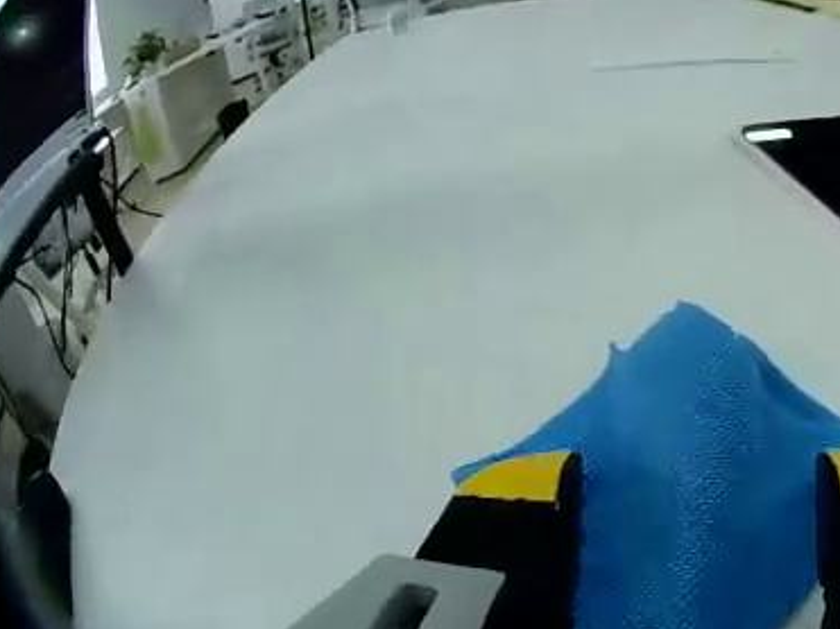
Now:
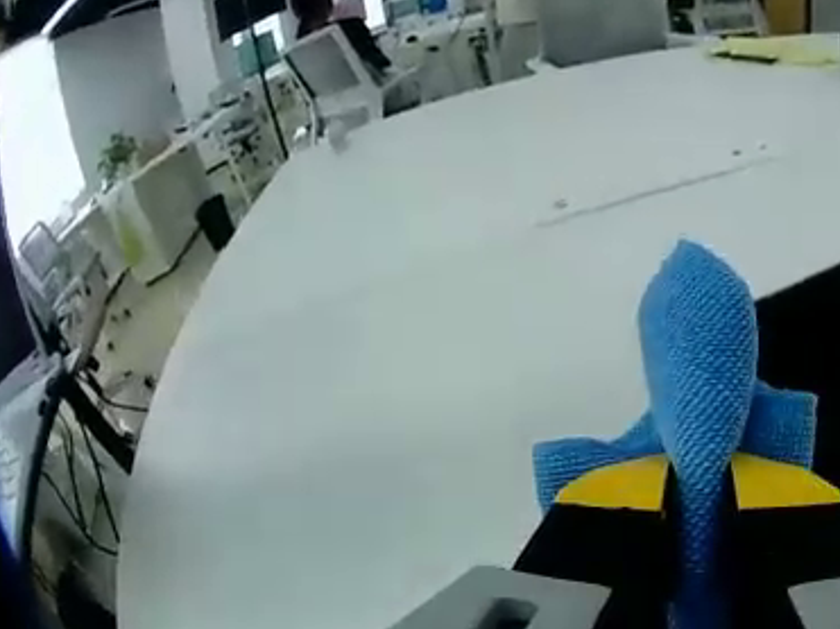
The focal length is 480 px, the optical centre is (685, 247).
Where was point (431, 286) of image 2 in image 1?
[497, 98]
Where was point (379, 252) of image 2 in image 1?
[444, 81]
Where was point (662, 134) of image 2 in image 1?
[708, 35]
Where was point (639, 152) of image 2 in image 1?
[688, 42]
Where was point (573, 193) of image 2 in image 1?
[630, 57]
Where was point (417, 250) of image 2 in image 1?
[483, 79]
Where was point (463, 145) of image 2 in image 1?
[522, 28]
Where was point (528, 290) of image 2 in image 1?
[589, 102]
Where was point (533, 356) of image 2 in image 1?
[593, 134]
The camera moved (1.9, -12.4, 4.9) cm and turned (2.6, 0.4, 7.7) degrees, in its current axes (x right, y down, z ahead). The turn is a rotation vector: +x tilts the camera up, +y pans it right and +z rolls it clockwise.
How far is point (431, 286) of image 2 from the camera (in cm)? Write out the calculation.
Same point in image 1: (497, 98)
Lens distortion: too large to triangulate
Depth by eye ≈ 35.1 cm
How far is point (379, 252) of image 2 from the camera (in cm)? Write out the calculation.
Same point in image 1: (444, 81)
Lens distortion: too large to triangulate
Depth by eye ≈ 39.7 cm
